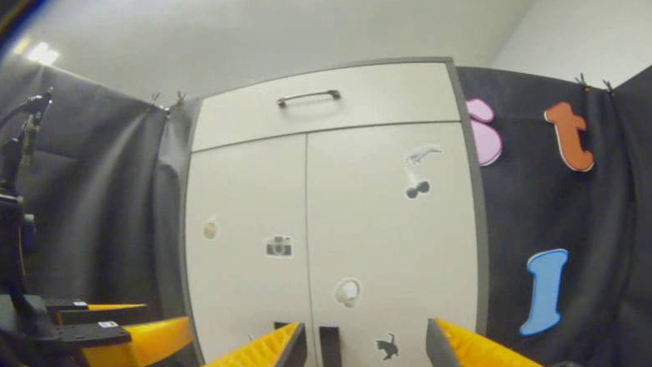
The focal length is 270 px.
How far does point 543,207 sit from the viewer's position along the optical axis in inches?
22.14

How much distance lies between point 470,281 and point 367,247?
0.165m

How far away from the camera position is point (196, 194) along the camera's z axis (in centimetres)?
46.8

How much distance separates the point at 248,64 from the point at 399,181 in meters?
2.162

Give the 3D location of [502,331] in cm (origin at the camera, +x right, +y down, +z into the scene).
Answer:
(49.1, 47.0, 52.1)

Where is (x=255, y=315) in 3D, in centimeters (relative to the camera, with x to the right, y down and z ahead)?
(-12.6, 24.2, 38.2)

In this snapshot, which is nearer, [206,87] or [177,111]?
[177,111]

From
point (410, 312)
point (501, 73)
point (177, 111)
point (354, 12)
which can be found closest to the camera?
point (410, 312)

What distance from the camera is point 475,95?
70.6cm

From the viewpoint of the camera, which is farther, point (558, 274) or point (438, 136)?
point (558, 274)

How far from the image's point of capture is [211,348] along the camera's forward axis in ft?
1.266

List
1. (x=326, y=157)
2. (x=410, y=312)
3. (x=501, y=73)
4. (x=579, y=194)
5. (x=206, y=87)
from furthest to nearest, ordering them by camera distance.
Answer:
(x=206, y=87) → (x=501, y=73) → (x=579, y=194) → (x=326, y=157) → (x=410, y=312)

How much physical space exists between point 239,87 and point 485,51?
235.7cm

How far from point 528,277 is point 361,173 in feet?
1.966

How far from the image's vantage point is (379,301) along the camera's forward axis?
1.119ft

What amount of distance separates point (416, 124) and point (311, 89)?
0.211m

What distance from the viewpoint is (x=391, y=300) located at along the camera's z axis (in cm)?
33.7

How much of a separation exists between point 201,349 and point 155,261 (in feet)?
1.434

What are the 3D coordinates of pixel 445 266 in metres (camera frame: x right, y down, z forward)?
(0.168, 0.131, 0.331)

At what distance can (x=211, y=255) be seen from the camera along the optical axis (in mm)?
436

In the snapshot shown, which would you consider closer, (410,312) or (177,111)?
(410,312)

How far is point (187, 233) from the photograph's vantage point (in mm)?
450

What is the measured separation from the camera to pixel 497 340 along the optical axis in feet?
1.702
